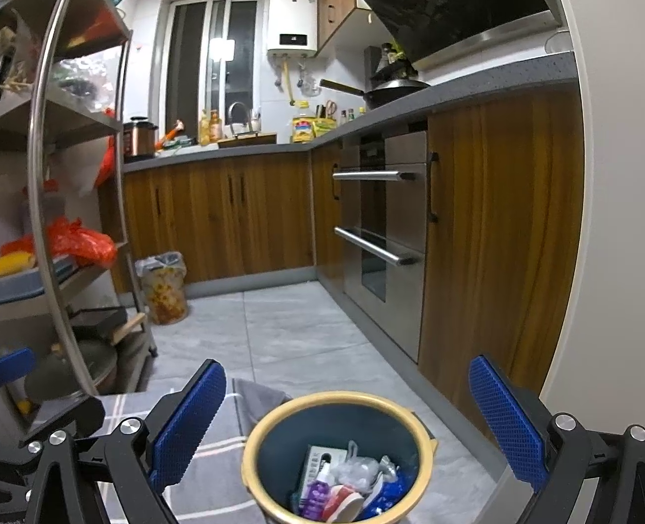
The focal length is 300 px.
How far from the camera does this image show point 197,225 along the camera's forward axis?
1525 millimetres

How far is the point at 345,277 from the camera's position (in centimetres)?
127.4

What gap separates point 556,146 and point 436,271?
395mm

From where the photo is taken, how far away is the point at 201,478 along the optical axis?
0.332 meters

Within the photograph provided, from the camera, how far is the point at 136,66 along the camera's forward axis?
1.467m

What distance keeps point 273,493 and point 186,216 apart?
1430 millimetres

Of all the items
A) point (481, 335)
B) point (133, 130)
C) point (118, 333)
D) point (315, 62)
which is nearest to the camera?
point (481, 335)

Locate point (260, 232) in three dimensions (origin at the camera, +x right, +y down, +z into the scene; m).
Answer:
(-0.339, -0.162, 1.638)

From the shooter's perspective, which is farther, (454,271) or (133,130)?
(133,130)

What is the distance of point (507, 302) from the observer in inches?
17.44

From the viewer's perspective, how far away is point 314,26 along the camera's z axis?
173.8 centimetres

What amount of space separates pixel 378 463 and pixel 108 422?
20.23 inches

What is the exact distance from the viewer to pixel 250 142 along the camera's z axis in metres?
1.486

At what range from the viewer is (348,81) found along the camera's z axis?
1844mm

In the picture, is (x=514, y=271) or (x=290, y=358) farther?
(x=290, y=358)

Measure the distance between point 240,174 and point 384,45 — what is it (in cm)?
114.6

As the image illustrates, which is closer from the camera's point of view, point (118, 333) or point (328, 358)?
point (118, 333)

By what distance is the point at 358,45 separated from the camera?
1702 millimetres

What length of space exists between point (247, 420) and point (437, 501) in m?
0.426

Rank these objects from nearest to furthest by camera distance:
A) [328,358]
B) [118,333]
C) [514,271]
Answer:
[514,271]
[118,333]
[328,358]

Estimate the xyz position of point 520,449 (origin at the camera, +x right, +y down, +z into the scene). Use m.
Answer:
(0.056, 0.054, 0.061)

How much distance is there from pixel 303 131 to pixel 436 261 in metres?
1.493

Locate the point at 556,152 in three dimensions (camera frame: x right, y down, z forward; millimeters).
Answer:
(317, -158, 308)
